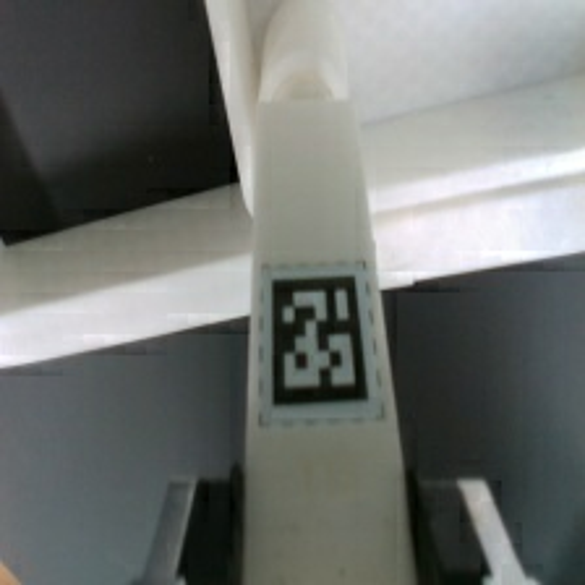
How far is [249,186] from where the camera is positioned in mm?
152

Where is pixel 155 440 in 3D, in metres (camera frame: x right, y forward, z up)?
(-0.094, 0.274, -0.057)

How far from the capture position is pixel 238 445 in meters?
0.274

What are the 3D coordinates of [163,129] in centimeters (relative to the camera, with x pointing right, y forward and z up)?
(-5.8, 18.1, 3.9)

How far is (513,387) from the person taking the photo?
9.61 inches

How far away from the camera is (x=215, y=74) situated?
17.0 cm

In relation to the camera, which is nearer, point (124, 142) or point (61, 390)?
point (124, 142)

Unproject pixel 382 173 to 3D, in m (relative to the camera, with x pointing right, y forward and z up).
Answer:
(0.033, 0.161, 0.025)

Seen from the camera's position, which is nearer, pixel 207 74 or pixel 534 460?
pixel 207 74

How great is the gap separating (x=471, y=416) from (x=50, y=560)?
339 mm

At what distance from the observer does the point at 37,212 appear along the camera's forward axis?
0.659 feet

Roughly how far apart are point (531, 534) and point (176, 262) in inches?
11.29

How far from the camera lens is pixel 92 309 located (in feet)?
0.605

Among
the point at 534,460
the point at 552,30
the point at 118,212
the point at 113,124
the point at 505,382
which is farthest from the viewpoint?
the point at 534,460

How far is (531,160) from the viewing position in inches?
5.89

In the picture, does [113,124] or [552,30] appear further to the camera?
[113,124]

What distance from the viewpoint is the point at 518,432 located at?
10.26 inches

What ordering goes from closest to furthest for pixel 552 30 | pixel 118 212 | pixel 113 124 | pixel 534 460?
pixel 552 30 < pixel 113 124 < pixel 118 212 < pixel 534 460

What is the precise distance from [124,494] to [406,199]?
24.5cm

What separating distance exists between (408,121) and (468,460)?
162 millimetres

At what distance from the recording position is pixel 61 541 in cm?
33.5

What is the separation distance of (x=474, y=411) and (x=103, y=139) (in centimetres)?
22.1

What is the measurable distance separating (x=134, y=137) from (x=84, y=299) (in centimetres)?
4.6
